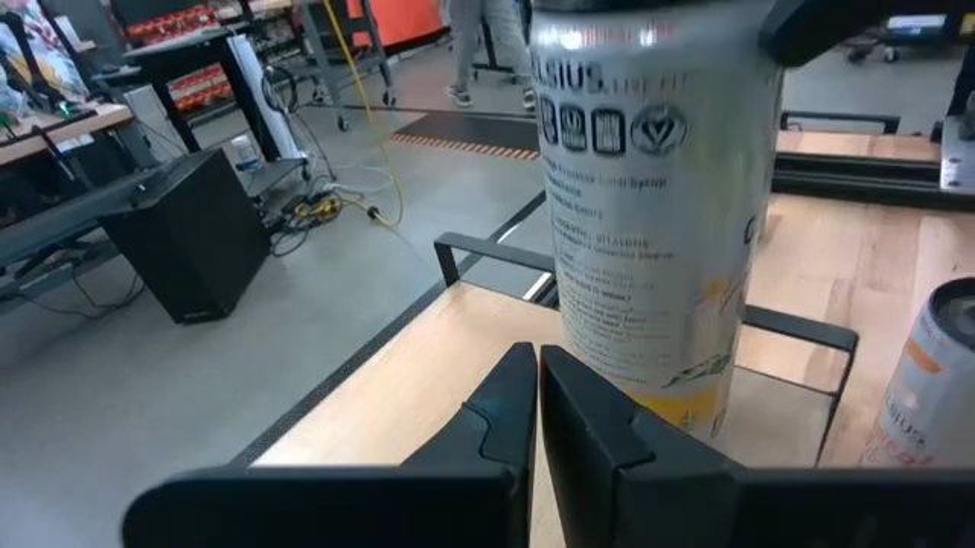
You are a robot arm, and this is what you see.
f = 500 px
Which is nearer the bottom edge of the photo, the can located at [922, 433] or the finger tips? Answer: The can located at [922, 433] is closer to the bottom edge than the finger tips.
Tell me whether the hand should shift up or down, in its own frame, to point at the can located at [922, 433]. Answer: Shift down.
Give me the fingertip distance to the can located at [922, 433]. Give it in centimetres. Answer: Looks like 21.6 centimetres.
